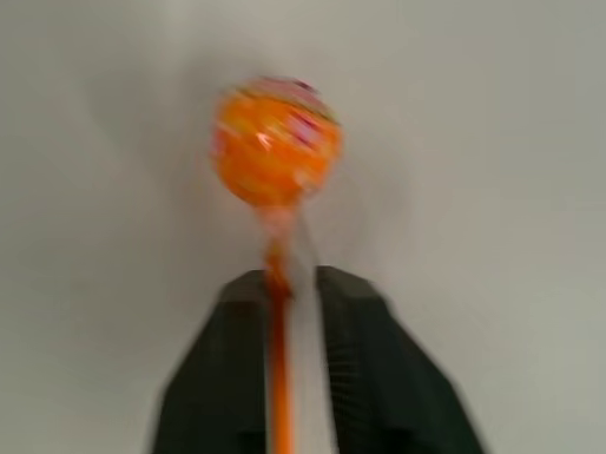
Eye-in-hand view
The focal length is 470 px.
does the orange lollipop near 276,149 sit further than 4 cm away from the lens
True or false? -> True
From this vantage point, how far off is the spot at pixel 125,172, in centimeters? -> About 9.8 cm
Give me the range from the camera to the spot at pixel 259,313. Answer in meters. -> About 0.075 m
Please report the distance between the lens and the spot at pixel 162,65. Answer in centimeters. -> About 10.0 cm
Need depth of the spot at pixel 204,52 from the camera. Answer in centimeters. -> About 10.1 cm
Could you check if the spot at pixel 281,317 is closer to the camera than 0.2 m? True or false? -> True
